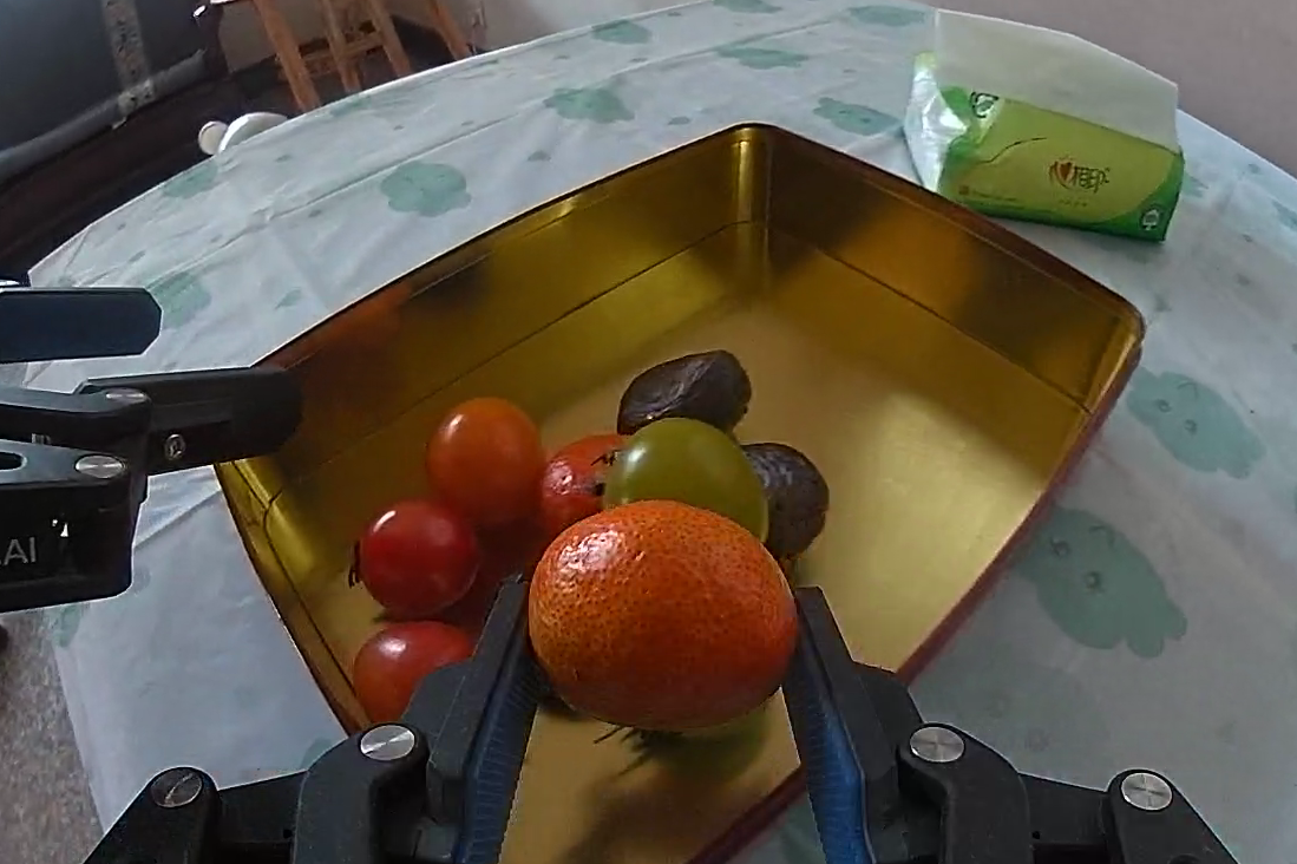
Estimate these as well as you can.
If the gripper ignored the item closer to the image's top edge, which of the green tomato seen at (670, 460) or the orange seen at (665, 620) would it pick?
the orange

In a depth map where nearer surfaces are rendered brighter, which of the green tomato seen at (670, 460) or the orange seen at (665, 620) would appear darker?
the green tomato

